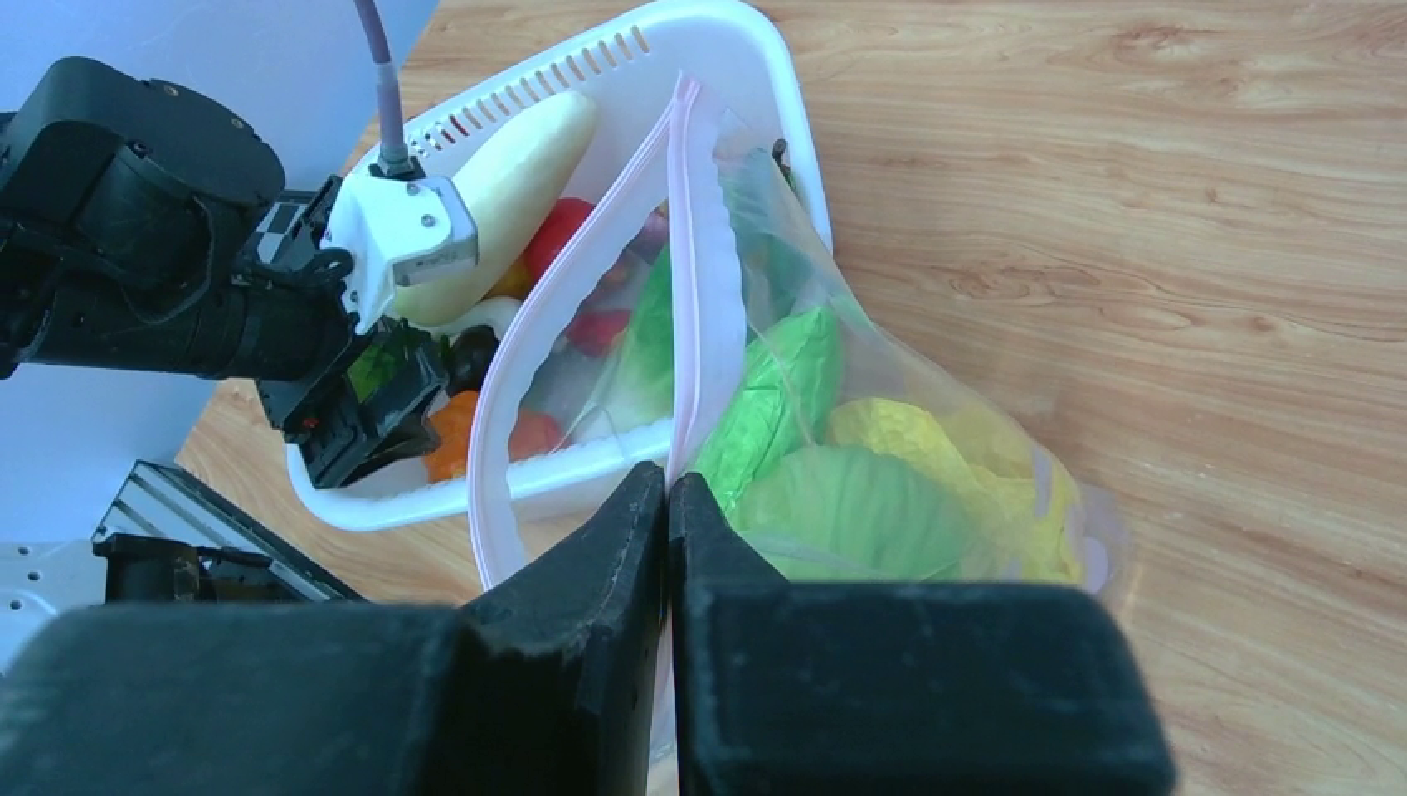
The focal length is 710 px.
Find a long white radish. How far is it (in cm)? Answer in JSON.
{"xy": [510, 181], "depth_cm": 45.9}
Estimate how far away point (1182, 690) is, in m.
0.331
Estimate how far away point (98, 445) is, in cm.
71.9
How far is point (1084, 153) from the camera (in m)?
0.444
